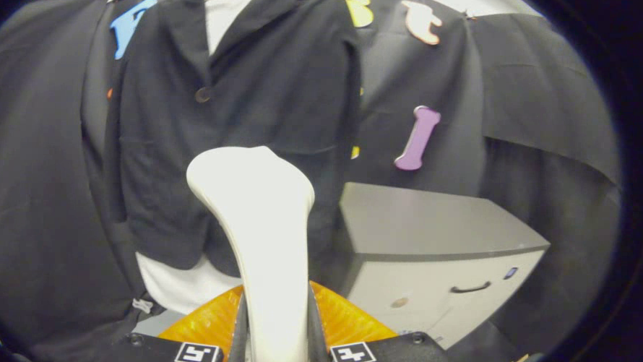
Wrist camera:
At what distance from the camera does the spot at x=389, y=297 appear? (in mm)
325 mm
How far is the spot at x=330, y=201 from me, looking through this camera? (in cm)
36.2 cm
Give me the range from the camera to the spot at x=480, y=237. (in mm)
362 mm
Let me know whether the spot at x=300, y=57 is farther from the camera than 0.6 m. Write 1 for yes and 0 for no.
0
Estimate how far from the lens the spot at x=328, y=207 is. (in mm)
362 mm
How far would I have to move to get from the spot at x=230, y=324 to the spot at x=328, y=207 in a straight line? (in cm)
28.6 cm
